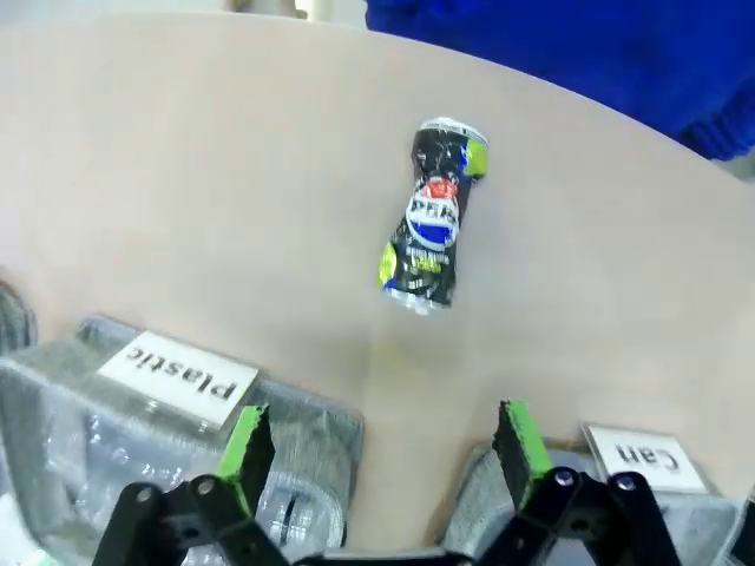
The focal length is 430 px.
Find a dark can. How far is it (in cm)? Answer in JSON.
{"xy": [433, 215], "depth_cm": 28.2}
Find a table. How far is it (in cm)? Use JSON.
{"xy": [178, 177], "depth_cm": 33.3}
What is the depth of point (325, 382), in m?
0.334
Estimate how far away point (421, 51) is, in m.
0.323
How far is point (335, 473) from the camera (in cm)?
24.9
